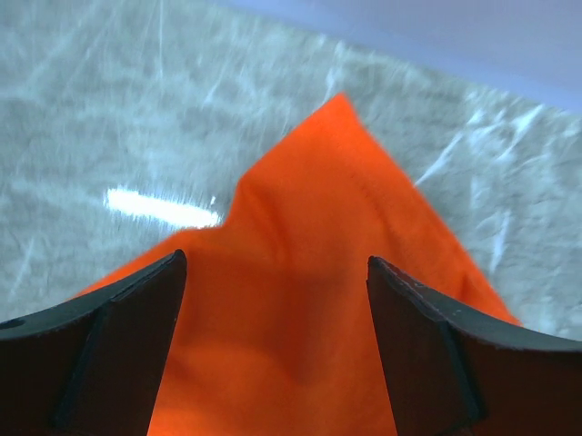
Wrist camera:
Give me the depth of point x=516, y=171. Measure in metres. 0.178
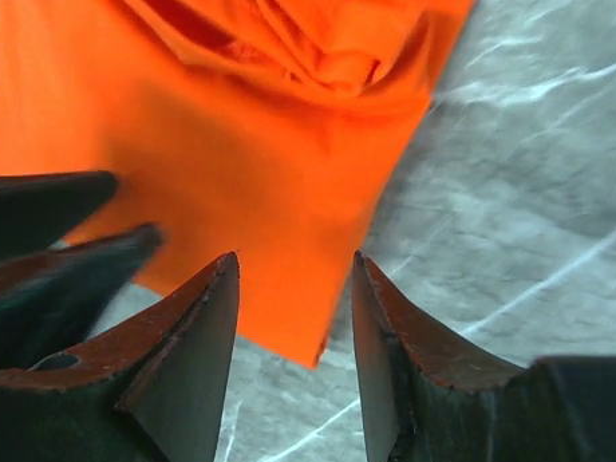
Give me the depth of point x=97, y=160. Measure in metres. 0.227
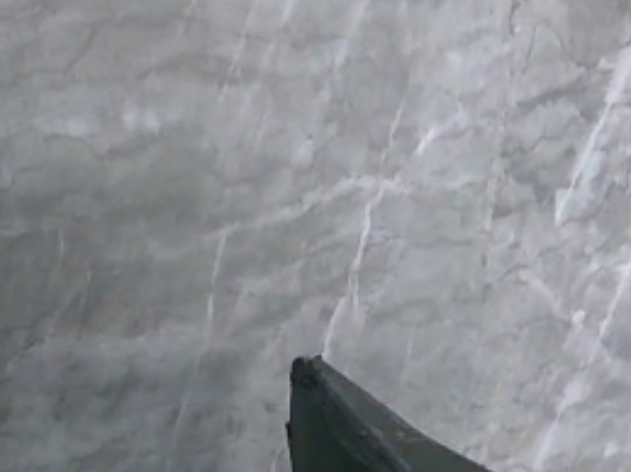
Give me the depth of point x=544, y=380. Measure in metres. 0.234
